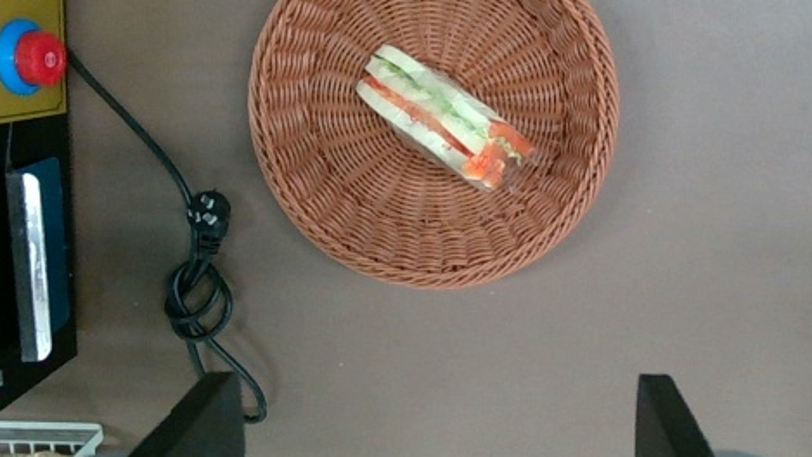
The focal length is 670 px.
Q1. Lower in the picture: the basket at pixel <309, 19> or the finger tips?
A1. the finger tips

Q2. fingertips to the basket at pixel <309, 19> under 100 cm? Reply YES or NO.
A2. YES

